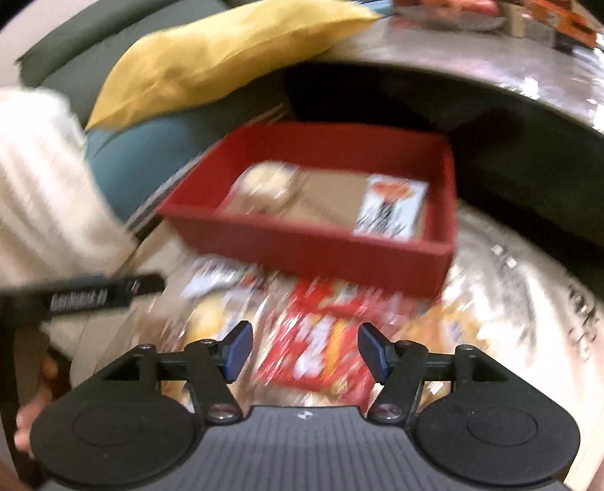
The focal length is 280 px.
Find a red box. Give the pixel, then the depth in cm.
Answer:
(324, 246), 21.5 cm

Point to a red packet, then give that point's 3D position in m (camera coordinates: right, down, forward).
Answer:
(321, 340), at (0.013, 0.063, 0.220)

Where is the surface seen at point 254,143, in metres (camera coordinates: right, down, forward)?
(-0.073, -0.169, 0.374)

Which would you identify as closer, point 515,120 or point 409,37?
point 515,120

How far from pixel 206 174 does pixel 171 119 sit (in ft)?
0.329

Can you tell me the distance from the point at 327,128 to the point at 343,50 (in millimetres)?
112

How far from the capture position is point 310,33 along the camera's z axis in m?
0.228

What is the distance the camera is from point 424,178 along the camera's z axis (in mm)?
315

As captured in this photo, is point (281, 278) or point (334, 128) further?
point (334, 128)

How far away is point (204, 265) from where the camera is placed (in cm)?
29.1

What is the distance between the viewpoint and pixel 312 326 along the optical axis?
23.2 cm

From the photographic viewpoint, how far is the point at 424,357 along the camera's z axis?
8.2 cm

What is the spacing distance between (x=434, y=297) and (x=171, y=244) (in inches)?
12.71

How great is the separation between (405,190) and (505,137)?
0.129 m

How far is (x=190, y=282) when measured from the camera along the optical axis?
28.0 centimetres

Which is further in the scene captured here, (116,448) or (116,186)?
(116,186)

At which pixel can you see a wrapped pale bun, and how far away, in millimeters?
(264, 185), 299 millimeters

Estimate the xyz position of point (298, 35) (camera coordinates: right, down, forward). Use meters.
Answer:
(-0.008, -0.246, 0.233)

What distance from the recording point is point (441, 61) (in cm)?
20.8

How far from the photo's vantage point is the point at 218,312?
0.246 metres
